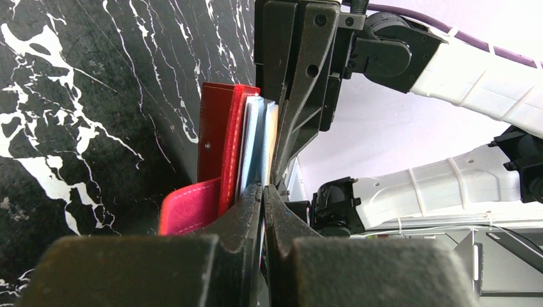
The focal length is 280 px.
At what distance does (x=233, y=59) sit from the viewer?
0.402 metres

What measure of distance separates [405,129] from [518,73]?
0.390 m

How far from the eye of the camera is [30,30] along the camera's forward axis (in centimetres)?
13.8

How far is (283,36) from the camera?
190 mm

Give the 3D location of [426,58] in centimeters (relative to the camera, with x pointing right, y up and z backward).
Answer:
(14.9, 9.1, -25.6)

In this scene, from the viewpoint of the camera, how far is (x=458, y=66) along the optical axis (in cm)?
26.1

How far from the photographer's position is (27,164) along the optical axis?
129mm

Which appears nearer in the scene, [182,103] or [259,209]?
[259,209]

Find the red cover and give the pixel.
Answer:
(220,144)

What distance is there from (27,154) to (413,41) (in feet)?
0.963

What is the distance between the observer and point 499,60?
0.855ft

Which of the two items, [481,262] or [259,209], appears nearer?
[259,209]

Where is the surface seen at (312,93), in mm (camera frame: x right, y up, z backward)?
(36, 50, -220)

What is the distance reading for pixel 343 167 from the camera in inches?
28.75

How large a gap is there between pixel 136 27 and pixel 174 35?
2.13 inches

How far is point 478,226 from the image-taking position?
69.3 cm

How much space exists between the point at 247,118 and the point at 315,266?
8.9 cm

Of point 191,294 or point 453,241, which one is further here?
point 453,241
